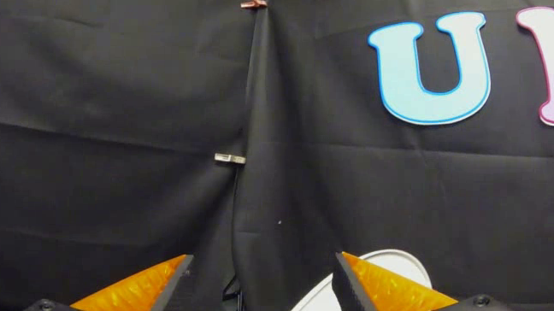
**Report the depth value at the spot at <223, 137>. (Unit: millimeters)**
1000 mm

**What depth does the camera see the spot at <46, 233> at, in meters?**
0.602 m

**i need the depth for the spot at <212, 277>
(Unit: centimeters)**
99.9 cm

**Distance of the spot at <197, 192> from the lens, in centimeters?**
94.4 cm

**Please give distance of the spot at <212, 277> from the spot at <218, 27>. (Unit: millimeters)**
1131 mm

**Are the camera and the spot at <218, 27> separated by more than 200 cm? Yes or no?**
no

